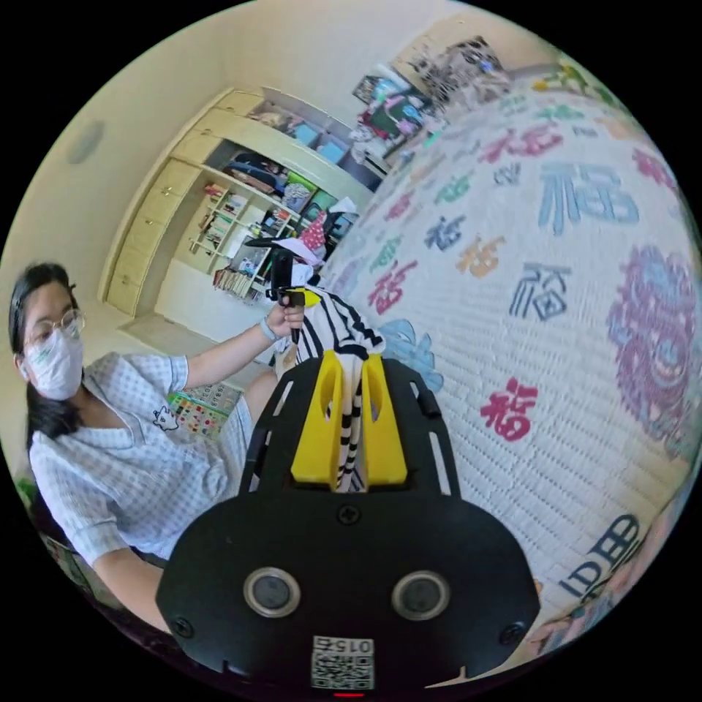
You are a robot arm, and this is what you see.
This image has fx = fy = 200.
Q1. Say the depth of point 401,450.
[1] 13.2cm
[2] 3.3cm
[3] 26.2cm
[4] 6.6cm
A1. 4

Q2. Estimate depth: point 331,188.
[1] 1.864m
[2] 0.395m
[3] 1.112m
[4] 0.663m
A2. 1

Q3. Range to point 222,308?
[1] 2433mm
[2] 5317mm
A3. 1

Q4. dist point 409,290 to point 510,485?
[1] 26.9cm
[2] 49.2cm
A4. 1

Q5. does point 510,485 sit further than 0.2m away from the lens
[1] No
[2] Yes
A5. 1

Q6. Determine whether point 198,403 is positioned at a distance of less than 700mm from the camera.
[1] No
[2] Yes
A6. 1

